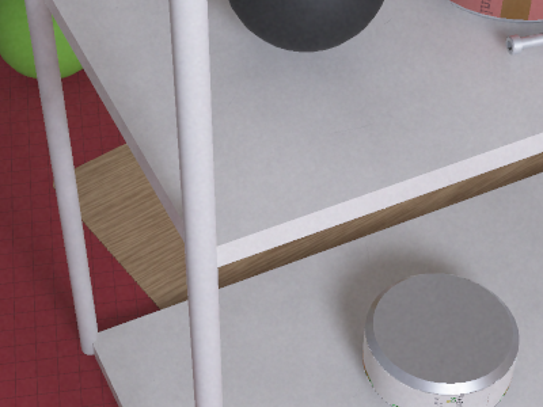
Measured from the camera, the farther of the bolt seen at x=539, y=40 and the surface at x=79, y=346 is the surface at x=79, y=346.
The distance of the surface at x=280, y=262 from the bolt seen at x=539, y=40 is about 32.3 centimetres.
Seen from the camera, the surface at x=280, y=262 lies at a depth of 80.3 centimetres.
